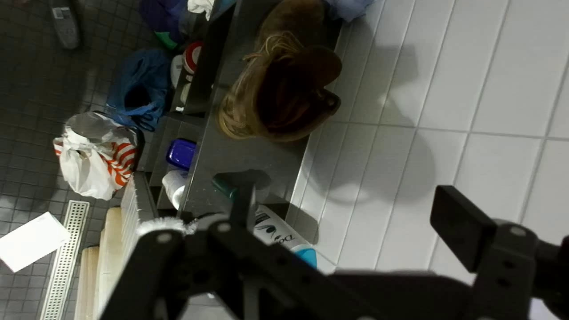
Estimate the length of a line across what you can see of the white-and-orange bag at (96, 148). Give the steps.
Real size: about 29.0 cm
Edge pixels: (74, 192), (112, 120)
Apparent size = sqrt((112 - 74)^2 + (192 - 120)^2) = 81 px
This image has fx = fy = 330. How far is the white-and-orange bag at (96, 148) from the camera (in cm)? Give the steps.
Depth = focal length * real size / apparent size = 330 * 29.0 / 81 = 118.1 cm
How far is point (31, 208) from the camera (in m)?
1.203
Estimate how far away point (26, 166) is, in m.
1.185
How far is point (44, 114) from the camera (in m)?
1.193
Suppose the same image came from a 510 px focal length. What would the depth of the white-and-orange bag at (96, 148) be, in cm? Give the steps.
Depth = focal length * real size / apparent size = 510 * 29.0 / 81 = 182.6 cm
